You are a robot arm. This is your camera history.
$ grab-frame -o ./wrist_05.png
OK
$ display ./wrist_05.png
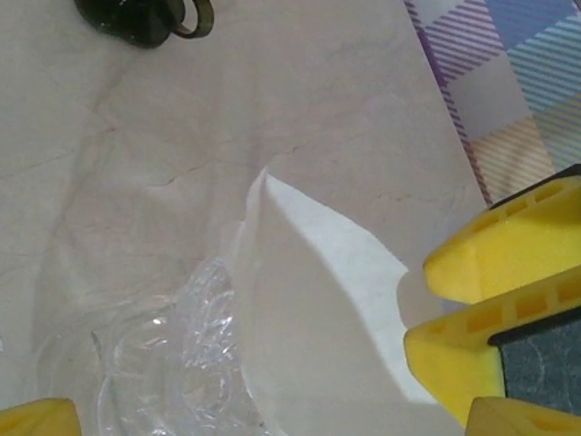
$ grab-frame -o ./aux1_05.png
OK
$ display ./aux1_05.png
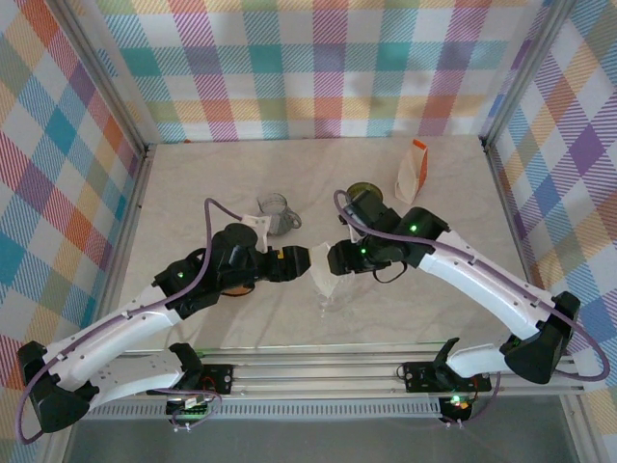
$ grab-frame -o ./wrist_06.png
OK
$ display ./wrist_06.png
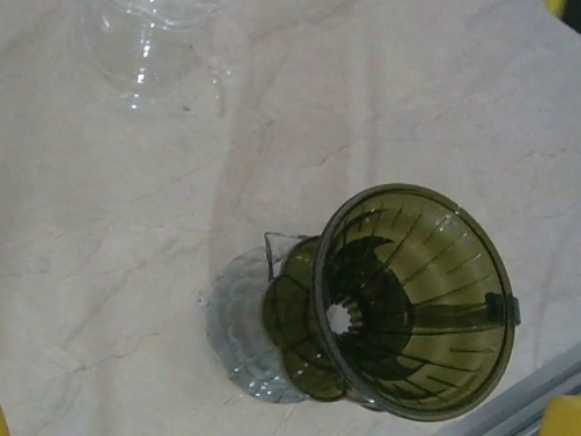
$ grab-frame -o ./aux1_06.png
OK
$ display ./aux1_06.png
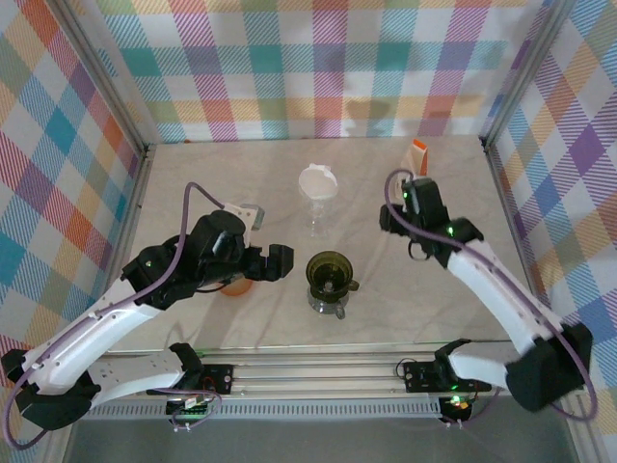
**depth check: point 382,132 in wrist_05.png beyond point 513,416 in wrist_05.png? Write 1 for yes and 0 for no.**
1

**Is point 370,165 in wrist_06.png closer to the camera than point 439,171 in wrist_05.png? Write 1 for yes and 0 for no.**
1

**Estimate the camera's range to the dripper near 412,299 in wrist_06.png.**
roughly 294 mm

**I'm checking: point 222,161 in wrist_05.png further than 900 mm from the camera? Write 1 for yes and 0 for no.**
0

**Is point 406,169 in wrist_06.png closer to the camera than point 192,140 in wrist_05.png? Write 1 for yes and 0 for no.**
0

